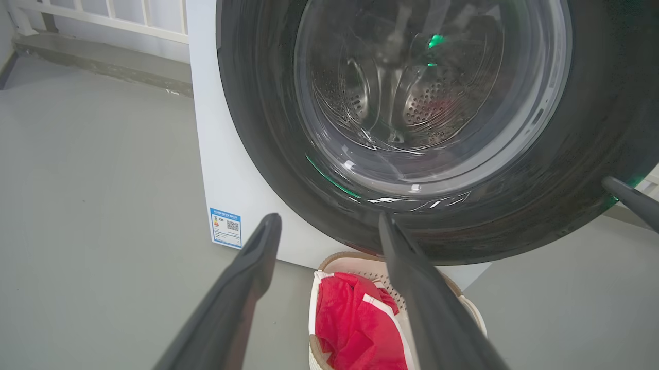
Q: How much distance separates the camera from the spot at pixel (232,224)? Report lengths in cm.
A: approximately 57.3 centimeters
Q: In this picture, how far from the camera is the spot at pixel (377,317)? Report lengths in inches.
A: approximately 16.2 inches
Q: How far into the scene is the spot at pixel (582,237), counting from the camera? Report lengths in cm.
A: approximately 98.4 centimeters
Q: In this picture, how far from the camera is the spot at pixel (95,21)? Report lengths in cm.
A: approximately 111.6 centimeters
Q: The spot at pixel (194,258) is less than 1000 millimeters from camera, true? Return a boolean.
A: true
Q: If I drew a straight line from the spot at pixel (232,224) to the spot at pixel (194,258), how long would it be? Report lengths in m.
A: approximately 0.142 meters
